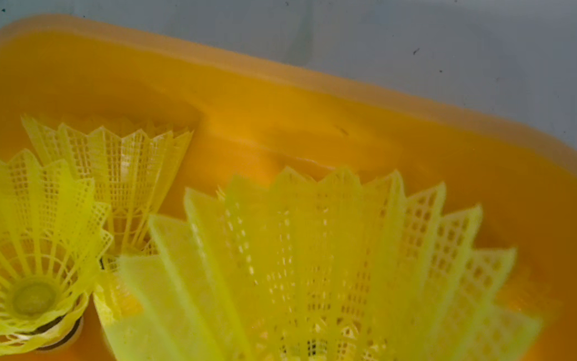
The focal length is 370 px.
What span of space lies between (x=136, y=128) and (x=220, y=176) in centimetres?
4.3

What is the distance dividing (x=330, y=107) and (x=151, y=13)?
151 millimetres

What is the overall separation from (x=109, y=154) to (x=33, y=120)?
2.8 cm

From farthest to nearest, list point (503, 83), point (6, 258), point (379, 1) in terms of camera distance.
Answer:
1. point (379, 1)
2. point (503, 83)
3. point (6, 258)

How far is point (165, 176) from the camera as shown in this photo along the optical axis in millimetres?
165

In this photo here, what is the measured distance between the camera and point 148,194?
15.8 cm

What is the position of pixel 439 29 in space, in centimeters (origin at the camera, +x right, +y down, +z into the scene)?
(7.0, -6.4, 17.3)

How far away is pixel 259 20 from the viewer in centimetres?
20.0

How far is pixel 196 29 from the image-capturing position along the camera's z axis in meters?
0.21

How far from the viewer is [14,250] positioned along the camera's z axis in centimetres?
14.2

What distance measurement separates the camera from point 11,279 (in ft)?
0.46

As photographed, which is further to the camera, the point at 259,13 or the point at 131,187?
the point at 259,13

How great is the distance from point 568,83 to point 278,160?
129 mm

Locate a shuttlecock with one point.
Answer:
(319, 290)

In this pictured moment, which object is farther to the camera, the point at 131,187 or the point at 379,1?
the point at 379,1

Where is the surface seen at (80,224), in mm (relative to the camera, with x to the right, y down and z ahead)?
(-78, 16, 146)

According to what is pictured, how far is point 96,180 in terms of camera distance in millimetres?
150

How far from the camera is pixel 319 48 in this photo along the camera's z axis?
0.19 m
